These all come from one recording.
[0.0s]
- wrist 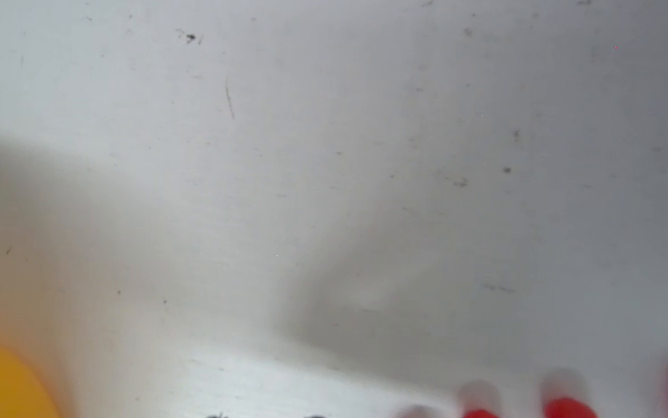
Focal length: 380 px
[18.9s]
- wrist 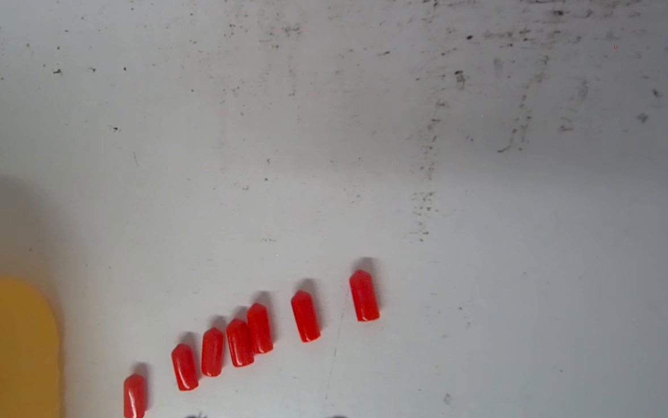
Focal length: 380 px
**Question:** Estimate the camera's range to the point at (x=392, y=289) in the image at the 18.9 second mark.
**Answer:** About 8.3 in

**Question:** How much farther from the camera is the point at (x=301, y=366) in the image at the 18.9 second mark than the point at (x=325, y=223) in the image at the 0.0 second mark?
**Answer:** 3.5 in

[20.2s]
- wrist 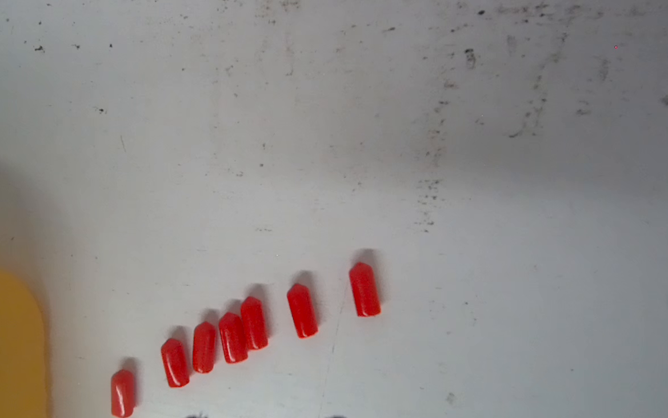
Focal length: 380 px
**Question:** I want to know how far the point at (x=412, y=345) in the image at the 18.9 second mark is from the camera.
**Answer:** About 8.2 in

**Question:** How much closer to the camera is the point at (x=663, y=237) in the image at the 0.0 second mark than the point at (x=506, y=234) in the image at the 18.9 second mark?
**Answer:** 3.4 in

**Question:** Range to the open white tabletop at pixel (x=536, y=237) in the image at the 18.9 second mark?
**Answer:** About 8.3 in

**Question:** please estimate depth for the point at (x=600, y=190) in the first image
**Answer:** About 4.9 in

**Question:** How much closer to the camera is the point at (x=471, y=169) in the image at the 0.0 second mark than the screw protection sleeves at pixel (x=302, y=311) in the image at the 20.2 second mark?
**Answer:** 2.8 in

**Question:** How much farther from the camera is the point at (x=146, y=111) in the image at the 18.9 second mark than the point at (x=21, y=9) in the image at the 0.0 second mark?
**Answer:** 4.2 in

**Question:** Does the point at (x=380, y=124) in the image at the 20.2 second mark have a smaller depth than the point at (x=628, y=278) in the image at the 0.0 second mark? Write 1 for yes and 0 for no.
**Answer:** 0

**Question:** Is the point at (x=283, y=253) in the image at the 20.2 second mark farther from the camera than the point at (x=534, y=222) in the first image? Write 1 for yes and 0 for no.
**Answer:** 1

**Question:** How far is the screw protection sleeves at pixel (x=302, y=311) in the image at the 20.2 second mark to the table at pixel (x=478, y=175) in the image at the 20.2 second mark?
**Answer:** About 4.1 in

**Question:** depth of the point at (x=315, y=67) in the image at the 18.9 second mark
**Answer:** About 8.6 in

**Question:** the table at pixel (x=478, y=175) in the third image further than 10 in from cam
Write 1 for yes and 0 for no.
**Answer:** 0

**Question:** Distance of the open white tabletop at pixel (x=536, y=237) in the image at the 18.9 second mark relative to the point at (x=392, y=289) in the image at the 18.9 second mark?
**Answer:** About 2.8 in

